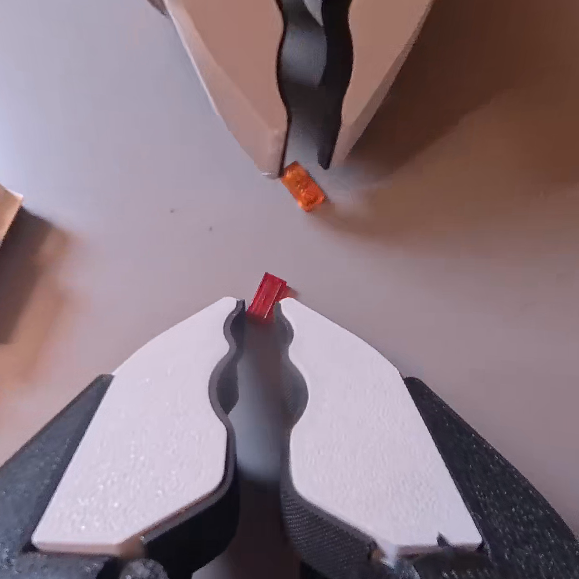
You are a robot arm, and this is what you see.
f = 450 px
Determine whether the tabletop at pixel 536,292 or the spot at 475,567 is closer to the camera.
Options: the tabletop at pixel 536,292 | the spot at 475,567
the spot at 475,567

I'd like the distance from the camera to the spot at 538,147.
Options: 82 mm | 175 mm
175 mm

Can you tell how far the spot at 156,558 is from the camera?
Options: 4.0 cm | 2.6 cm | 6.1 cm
6.1 cm

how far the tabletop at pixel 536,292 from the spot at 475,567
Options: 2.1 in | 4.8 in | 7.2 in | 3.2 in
4.8 in

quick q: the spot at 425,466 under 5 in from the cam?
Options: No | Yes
Yes

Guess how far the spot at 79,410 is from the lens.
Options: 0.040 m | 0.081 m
0.081 m

